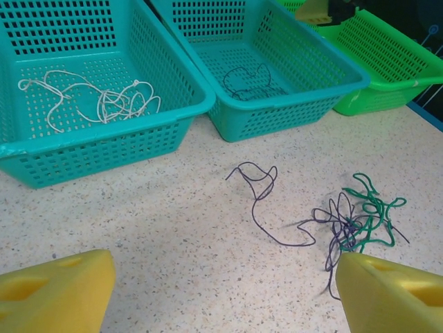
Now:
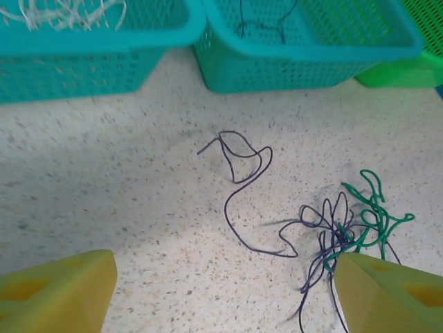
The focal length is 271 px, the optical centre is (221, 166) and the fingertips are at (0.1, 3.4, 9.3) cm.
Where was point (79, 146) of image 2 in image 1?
[145, 191]
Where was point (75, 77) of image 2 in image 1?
[135, 147]
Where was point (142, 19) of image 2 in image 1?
[173, 104]
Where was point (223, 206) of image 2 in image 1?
[251, 217]
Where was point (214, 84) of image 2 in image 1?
[228, 136]
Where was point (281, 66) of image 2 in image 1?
[271, 113]
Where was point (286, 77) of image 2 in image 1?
[277, 120]
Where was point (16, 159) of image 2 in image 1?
[108, 205]
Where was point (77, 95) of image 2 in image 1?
[138, 159]
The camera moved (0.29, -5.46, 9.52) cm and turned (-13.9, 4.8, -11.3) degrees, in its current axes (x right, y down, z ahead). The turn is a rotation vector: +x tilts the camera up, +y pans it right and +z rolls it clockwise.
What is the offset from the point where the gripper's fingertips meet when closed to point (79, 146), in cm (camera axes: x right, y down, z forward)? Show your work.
Same point in image 1: (145, 191)
Lens distortion: small
With the camera's turn undone = (145, 191) rotated by (13.9, -4.8, 11.3) degrees = (122, 107)
Shift in x = 122 - 79 = 43 px
Pixels from centre = 122 - 221 = -99 px
Depth = (focal length × move right - pixels from centre × move ahead) / shift = (271 × 0.29 - (-99) × 9.52) / 43 = (78.59 - (-942.48)) / 43 = 1021.07 / 43 = 23.7 cm
Right of the camera ≈ -12.6 cm
Down from the camera ≈ -1.8 cm
From the fingertips = (right, down, depth) - fingertips = (-12.6, -1.8, 23.7) - (0.1, 3.4, 9.3) = (-12.7, -5.2, 14.4) cm
Is that point where the fingertips would close? no
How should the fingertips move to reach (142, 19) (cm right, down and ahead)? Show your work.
Same point in image 1: (173, 104)
Lens distortion: small
With the camera's turn undone = (173, 104) rotated by (13.9, -4.8, 11.3) degrees = (165, 16)
Shift in x = 165 - 142 = 23 px
Pixels from centre = 165 - 221 = -56 px
Depth = (focal length × move right - pixels from centre × move ahead) / shift = (271 × 0.29 - (-56) × 9.52) / 23 = (78.59 - (-533.12)) / 23 = 611.71 / 23 = 26.6 cm
Right of the camera ≈ -7.8 cm
Down from the camera ≈ -14.6 cm
From the fingertips = (right, down, depth) - fingertips = (-7.8, -14.6, 26.6) - (0.1, 3.4, 9.3) = (-7.9, -18.0, 17.3) cm
Is that point where the fingertips would close? no
